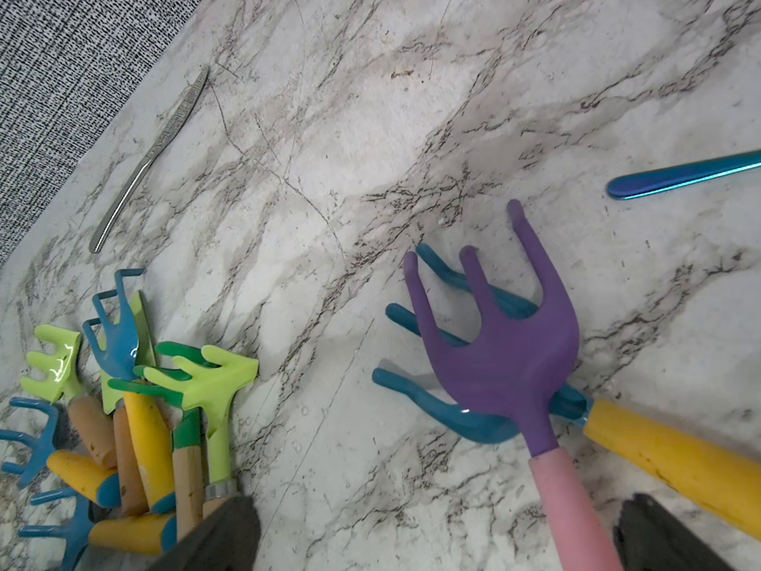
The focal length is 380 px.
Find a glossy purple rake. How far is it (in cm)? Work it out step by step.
Pixel: (503, 376)
Edges: (460, 251), (557, 444)
Size in pixels = √((557 - 460)² + (444 - 251)²) = 216 px
Actual size ≈ 9.7 cm
Depth = focal length · actual size / size in pixels = 380 · 9.7 / 216 = 17.1 cm
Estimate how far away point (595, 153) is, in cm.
20.4
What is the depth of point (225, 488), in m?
0.26
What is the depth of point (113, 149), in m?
0.45
